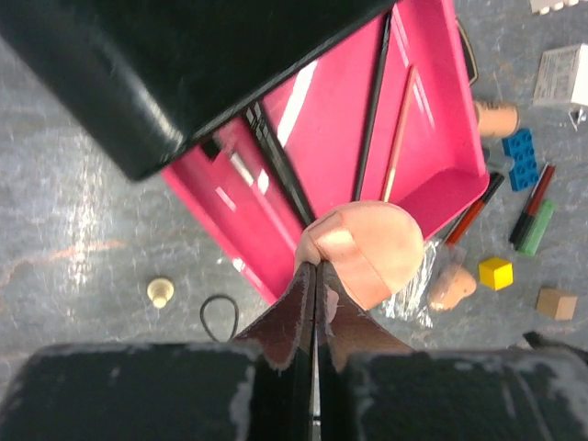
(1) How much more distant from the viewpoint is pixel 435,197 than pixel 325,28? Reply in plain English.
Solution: 0.110 m, approximately.
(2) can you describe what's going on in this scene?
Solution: a gripper is at a peach-coloured puff by the edge of a pink tray that has some long thin sticks in it. a big black object covers part of the tray, and small things like a yellow cube, a blue brick and some pens are scattered on the grey surface around it.
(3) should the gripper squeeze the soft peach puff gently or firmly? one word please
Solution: gently
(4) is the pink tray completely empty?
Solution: no, there are some long thin items lying in it.
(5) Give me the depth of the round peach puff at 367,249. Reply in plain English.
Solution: Roughly 0.143 m.
